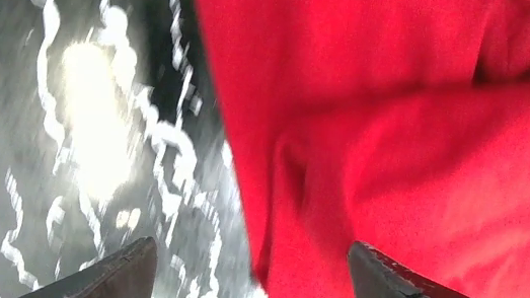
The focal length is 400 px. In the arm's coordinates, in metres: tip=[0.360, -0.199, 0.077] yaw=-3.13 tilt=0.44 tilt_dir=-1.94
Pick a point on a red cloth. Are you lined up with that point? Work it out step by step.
Red cloth: at (399, 96)
Going straight down, the gripper lands at: (234, 185)
Gap right in the picture ≈ 0.072 m
Gap up in the picture ≈ 0.047 m
Picture right, in the arm's axes = (cos(yaw), sin(yaw)) = (cos(-3.13), sin(-3.13)) = (-1.000, -0.012)
Picture up, in the arm's axes = (-sin(yaw), cos(yaw)) = (0.012, -1.000)
Move = gap right × picture right + gap up × picture up = 0.072 × (-1.000, -0.012) + 0.047 × (0.012, -1.000) = (-0.071, -0.048) m
Target = tip + move = (0.360, -0.199) + (-0.071, -0.048) = (0.289, -0.247) m
Length of the move = √((-0.071)² + (-0.048)²) = 0.086 m
Lined up (within 0.02 m)? 0.086 ≥ 0.02, so no
